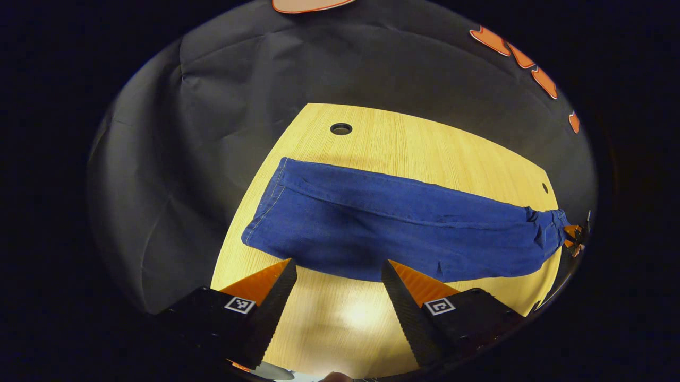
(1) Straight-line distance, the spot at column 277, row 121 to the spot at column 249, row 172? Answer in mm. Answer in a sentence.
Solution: The distance from the spot at column 277, row 121 to the spot at column 249, row 172 is 268 mm.
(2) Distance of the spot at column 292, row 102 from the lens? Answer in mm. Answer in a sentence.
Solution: The spot at column 292, row 102 sits 391 mm from the camera.
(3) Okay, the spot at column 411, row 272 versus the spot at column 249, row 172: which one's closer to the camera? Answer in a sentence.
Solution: Between the spot at column 411, row 272 and the spot at column 249, row 172, the one more in the foreground is the spot at column 411, row 272.
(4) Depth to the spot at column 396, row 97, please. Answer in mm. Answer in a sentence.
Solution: The distance from the camera to the spot at column 396, row 97 comes out to 356 mm.
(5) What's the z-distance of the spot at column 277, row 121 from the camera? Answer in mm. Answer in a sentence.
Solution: The image puts the spot at column 277, row 121 at a depth of 456 mm.
